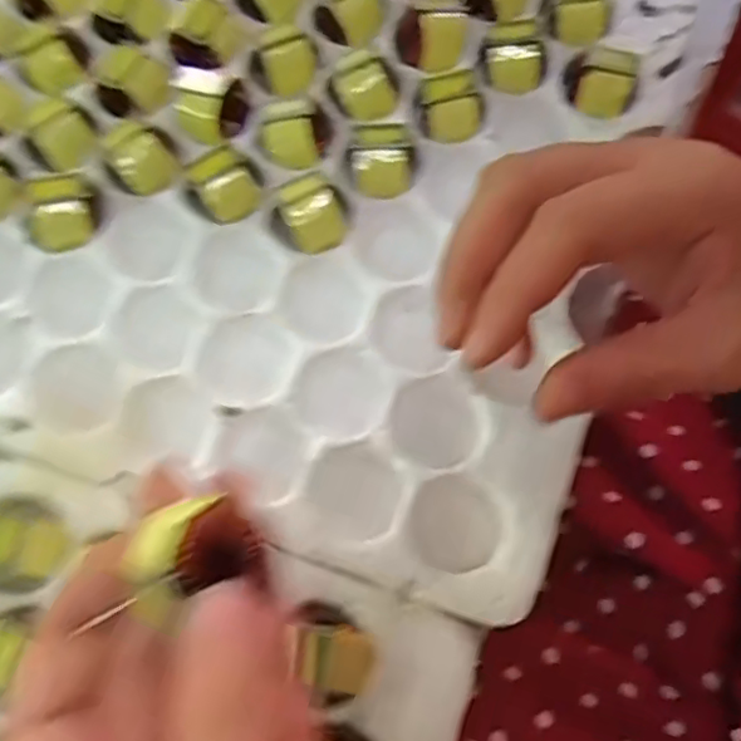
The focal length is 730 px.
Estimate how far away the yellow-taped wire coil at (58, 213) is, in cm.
29.0
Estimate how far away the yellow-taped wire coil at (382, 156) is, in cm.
29.5
